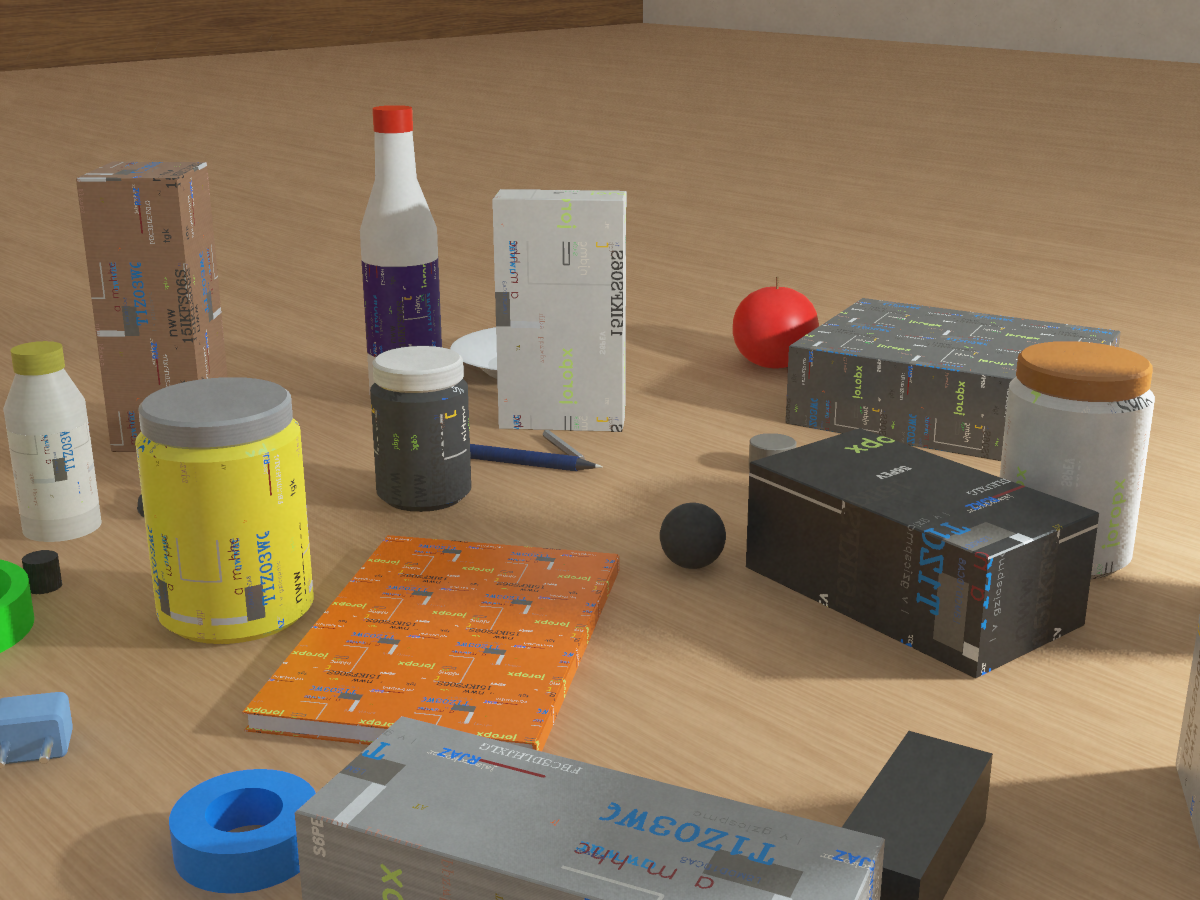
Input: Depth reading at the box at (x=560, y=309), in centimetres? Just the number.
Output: 106.2
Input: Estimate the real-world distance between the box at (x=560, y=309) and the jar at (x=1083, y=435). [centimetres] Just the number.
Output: 40.3
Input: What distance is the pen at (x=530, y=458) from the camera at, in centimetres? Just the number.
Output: 102.1
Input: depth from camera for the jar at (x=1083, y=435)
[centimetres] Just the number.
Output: 81.4
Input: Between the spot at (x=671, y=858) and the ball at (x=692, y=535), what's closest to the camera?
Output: spot at (x=671, y=858)
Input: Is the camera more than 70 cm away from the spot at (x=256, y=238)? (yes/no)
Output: Yes
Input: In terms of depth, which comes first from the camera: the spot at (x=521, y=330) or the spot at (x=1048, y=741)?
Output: spot at (x=1048, y=741)
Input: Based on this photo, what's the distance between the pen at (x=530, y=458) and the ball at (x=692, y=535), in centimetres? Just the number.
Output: 21.0
